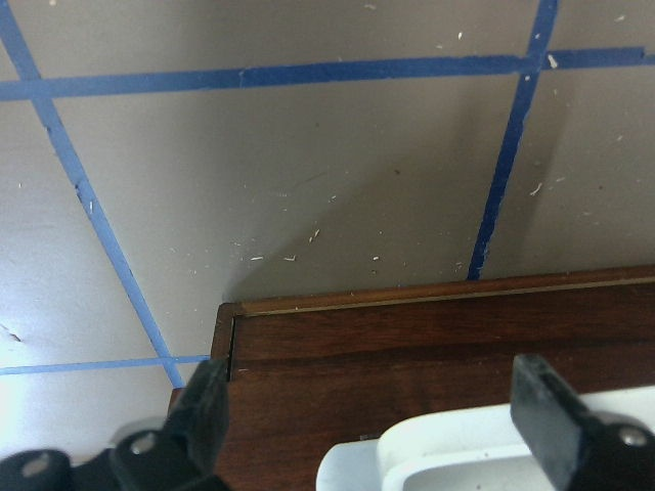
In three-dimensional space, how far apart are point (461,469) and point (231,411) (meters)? approx. 0.133 meters
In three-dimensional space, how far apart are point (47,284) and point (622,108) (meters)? approx. 0.366 meters
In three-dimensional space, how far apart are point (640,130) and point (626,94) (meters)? approx. 0.028 meters
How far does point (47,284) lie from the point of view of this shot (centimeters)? approx. 32.0 centimeters
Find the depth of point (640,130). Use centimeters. approx. 26.3 centimeters
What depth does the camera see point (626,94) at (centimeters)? approx. 24.7 centimeters
